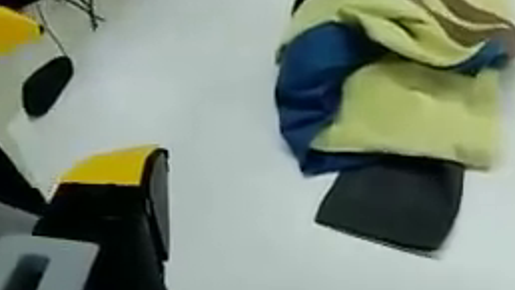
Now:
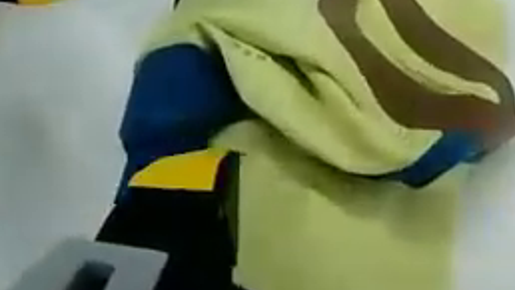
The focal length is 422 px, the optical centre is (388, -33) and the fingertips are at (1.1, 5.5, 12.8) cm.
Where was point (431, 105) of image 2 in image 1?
[475, 33]
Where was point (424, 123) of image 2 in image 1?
[474, 42]
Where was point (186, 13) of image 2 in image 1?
[323, 6]
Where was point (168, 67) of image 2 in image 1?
[319, 38]
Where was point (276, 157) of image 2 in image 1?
[393, 77]
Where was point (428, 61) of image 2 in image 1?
[468, 19]
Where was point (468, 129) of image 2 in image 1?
[495, 41]
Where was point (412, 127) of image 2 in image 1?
[468, 41]
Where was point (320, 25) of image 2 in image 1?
[410, 3]
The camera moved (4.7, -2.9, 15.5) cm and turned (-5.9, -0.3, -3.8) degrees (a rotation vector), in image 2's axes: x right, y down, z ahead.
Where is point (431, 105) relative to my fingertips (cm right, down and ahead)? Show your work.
Same point in image 1: (475, 33)
Lens distortion: small
Corrected for the turn = (475, 33) rotated by (5.9, 0.3, 3.8) degrees = (473, -5)
Parallax in y = -5 − 105 = -110 px
Pixels from centre = -5 − (-33) = 28 px
Depth = (focal length × move down − pixels from centre × move ahead) ÷ parallax = (422 × (-2.9) − 28 × 15.5) ÷ (-110) = (-1223.8 − 434) ÷ (-110) = -1657.8 ÷ (-110) = 15.1 cm
Right of the camera ≈ 1.6 cm
Down from the camera ≈ 5.1 cm
From the fingertips = (right, down, depth) − fingertips = (1.6, 5.1, 15.1) − (1.1, 5.5, 12.8) = (0.5, -0.4, 2.3) cm
Would closing now pinch that exact spot? no
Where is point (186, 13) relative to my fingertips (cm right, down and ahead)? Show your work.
Same point in image 1: (323, 6)
Lens distortion: too large to triangulate
Estimated depth ≈ 19.8 cm
Right of the camera ≈ -10.4 cm
Down from the camera ≈ 2.3 cm
From the fingertips = (right, down, depth) − fingertips = (-10.4, 2.3, 19.8) − (1.1, 5.5, 12.8) = (-11.5, -3.2, 7.0) cm
Would closing now pinch that exact spot? no
